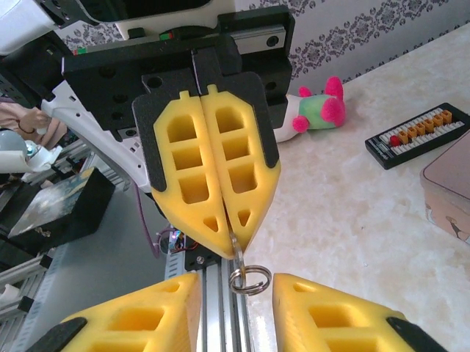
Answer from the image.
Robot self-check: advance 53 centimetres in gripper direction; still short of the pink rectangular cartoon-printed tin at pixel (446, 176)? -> No.
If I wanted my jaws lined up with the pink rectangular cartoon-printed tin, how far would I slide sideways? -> Right: 23.2 centimetres.
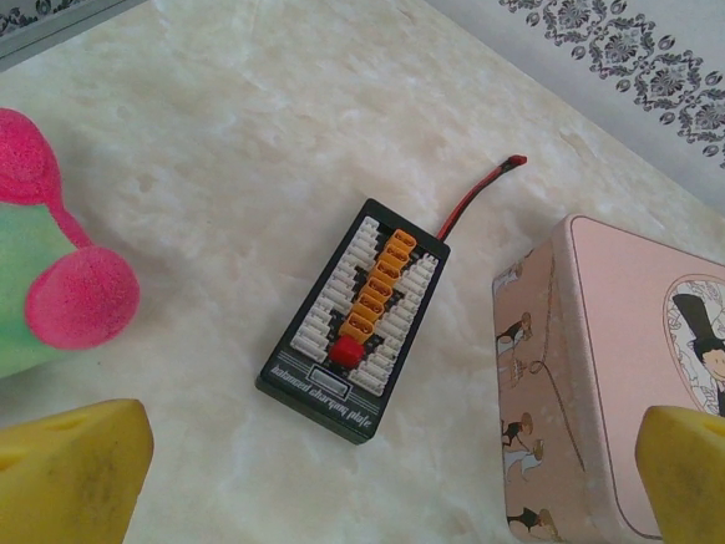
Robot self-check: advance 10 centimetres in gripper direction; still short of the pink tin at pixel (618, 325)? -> Yes.
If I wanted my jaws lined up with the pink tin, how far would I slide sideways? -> Right: 11.9 centimetres.
